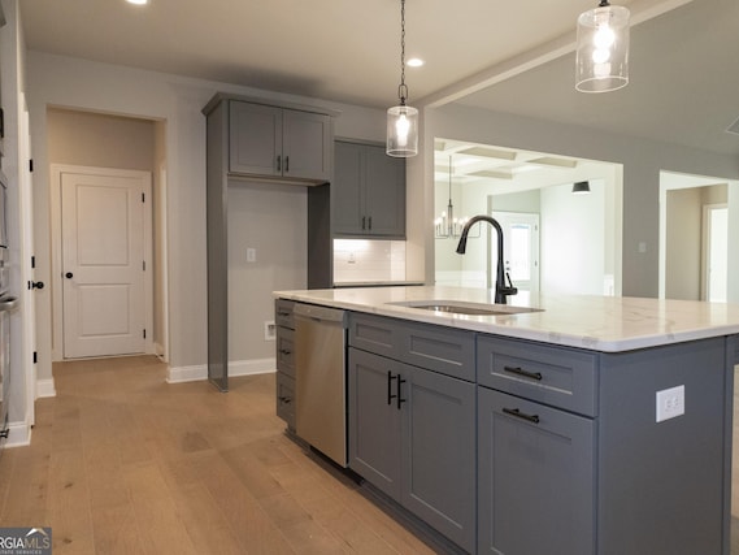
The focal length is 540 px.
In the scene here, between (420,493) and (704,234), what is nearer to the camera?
(420,493)

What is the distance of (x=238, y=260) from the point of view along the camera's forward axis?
16.8 feet

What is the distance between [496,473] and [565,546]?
0.96 ft

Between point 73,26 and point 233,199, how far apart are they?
1.77m

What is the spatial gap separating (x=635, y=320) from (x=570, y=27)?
9.94ft

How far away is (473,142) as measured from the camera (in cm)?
576

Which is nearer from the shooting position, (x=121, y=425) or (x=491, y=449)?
(x=491, y=449)

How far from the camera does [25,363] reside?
3249mm

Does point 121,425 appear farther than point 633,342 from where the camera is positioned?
Yes

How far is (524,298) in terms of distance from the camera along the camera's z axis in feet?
8.83

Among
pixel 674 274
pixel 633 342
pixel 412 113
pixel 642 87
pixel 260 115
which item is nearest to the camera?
pixel 633 342

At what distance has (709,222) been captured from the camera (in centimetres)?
1008

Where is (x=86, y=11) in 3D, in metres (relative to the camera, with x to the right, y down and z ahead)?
(-1.87, -1.76, 3.64)

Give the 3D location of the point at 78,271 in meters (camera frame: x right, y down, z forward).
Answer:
(-3.14, -0.07, 5.94)

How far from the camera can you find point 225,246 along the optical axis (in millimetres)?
4512

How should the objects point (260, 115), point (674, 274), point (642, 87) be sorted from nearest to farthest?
point (260, 115) < point (642, 87) < point (674, 274)

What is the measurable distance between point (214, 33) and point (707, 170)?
7024mm

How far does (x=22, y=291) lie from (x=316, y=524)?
2289mm

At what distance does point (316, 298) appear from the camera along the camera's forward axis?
291 cm

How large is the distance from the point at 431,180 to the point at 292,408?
3124mm

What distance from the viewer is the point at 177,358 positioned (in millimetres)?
4858

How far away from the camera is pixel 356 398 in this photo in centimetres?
253

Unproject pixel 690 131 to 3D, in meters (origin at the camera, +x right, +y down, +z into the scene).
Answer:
(4.25, -1.93, 7.06)
